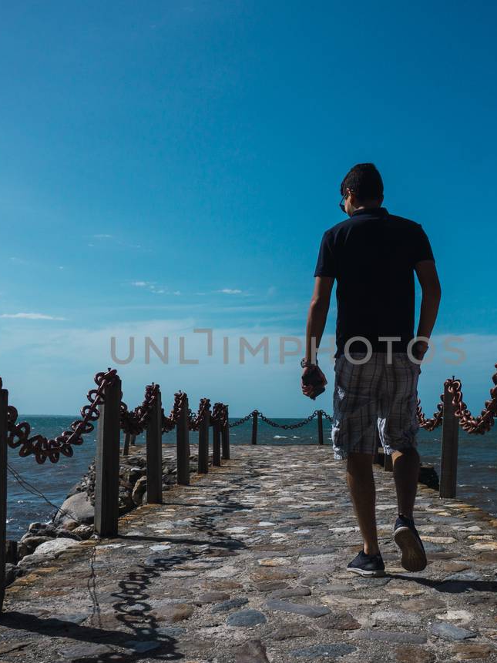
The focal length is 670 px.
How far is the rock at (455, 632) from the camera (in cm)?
300.8
